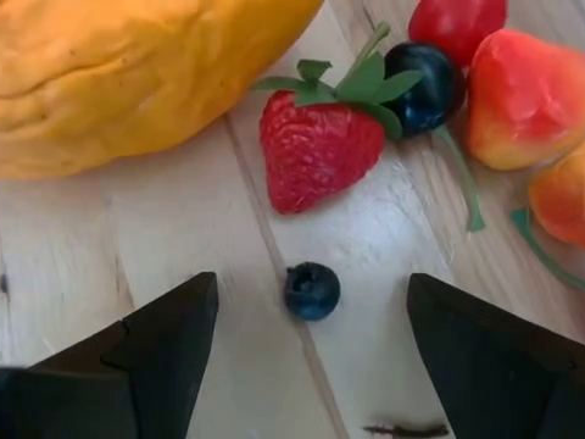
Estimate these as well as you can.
Edge to edge, the small dark blue ball at pixel (312, 288) spans 1.4cm.
